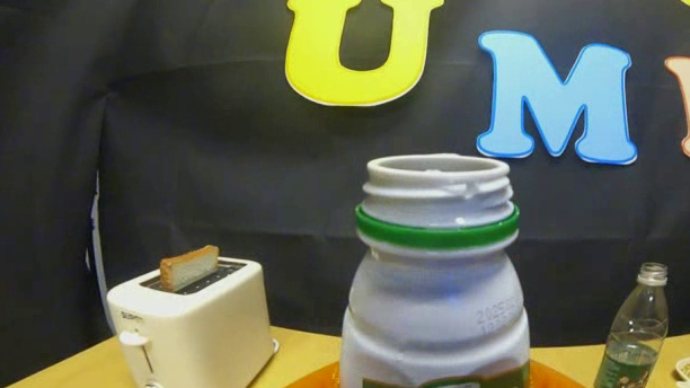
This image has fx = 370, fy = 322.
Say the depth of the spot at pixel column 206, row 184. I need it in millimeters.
690 millimeters.
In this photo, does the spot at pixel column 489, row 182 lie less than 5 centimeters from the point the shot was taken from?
No.
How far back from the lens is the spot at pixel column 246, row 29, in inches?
27.4 inches.
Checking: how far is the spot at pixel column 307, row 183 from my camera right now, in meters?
0.656 meters.
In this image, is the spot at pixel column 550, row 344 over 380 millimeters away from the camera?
Yes.
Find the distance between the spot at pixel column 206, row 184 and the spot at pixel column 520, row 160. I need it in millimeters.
587 millimeters.
